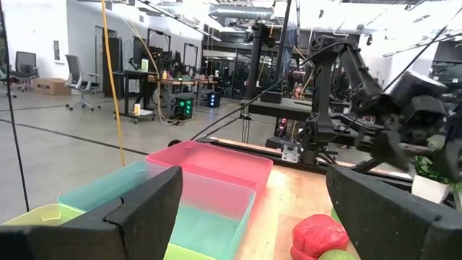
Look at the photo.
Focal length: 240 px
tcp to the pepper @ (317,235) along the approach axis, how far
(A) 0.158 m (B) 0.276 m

A

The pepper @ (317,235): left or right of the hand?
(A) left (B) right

B

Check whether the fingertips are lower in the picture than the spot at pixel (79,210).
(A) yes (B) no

B

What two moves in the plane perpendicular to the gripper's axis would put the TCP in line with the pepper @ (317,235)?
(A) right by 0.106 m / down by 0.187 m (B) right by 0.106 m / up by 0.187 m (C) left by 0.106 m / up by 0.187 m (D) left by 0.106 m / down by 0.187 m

A

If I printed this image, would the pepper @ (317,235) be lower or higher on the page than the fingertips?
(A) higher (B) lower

B

